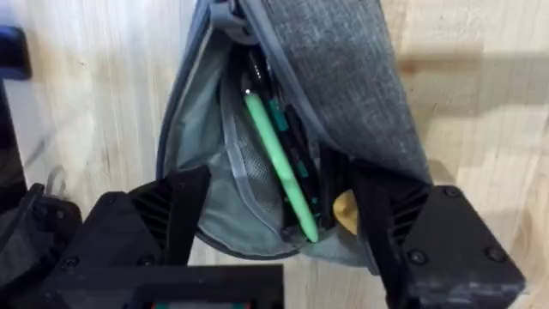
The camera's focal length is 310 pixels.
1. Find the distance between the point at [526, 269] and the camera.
21.6 centimetres
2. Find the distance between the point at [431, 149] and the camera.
21.1 centimetres
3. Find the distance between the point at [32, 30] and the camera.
27.5 centimetres
